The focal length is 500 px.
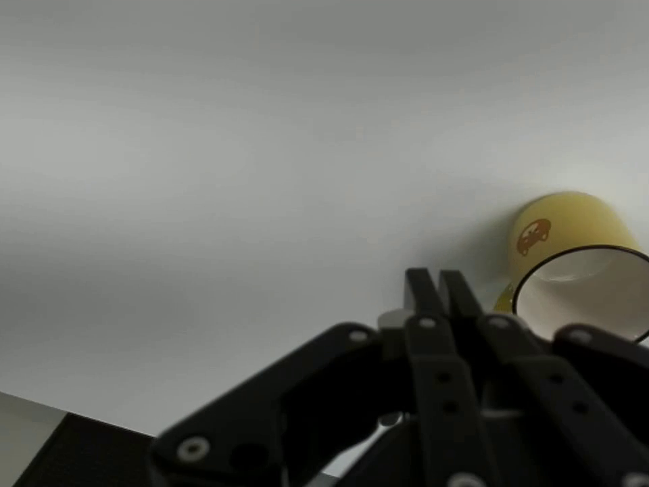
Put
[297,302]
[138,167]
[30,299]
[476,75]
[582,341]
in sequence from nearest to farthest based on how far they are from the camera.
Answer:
[582,341]
[476,75]
[138,167]
[297,302]
[30,299]

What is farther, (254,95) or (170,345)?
(170,345)

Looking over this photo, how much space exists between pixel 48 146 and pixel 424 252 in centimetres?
33.1

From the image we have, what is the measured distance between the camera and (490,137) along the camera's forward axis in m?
0.35

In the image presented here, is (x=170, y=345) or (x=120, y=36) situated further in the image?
(x=170, y=345)

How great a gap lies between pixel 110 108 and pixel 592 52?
0.35 m

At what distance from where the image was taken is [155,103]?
38.9 centimetres

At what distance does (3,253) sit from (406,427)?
1.774 feet

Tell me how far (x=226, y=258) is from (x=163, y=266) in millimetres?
69

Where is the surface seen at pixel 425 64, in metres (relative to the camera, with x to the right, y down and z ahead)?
(0.069, -0.121, 0.334)

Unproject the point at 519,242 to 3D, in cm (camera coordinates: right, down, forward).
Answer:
(14.3, -0.1, 35.7)

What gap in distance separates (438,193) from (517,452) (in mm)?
316

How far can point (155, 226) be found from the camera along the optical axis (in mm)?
460

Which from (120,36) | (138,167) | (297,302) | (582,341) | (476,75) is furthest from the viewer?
(297,302)

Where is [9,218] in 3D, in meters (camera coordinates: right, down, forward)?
(-0.298, -0.024, 0.487)

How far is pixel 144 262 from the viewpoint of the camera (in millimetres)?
488

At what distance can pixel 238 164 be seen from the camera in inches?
15.99

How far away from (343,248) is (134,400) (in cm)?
36.4

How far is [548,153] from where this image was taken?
352 mm

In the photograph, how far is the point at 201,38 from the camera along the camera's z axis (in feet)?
1.16

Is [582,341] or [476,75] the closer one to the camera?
[582,341]

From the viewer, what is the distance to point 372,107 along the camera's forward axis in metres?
0.36

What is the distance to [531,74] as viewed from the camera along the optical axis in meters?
0.32
